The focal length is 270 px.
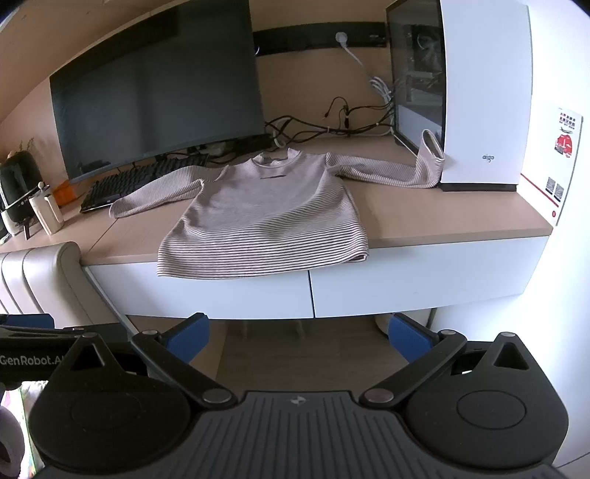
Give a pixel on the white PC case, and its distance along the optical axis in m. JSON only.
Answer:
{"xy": [482, 92], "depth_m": 0.346}

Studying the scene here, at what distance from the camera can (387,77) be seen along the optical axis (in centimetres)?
69.1

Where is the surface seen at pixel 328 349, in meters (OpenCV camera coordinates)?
(0.119, 0.419, 1.102)

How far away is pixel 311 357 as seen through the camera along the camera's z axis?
3.541 ft

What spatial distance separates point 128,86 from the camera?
1.797 ft

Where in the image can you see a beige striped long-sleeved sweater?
(269, 213)

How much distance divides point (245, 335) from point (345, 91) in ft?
3.44

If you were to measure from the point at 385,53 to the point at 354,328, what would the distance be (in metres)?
1.07

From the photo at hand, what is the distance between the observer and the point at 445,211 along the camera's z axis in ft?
1.39

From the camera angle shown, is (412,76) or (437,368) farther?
(412,76)

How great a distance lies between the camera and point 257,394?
2.21 inches

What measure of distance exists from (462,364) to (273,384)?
41.74 inches

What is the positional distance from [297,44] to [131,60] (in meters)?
0.47

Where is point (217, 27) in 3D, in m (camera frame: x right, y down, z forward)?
(-0.197, -0.530, 0.479)

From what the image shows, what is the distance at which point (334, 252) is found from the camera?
0.39 meters

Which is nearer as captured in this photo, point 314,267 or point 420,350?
point 420,350

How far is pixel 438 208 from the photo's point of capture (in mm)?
434

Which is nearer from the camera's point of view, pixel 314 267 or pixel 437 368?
pixel 437 368

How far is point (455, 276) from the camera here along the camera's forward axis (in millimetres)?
424

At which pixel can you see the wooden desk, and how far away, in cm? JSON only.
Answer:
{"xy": [441, 217], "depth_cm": 41.1}
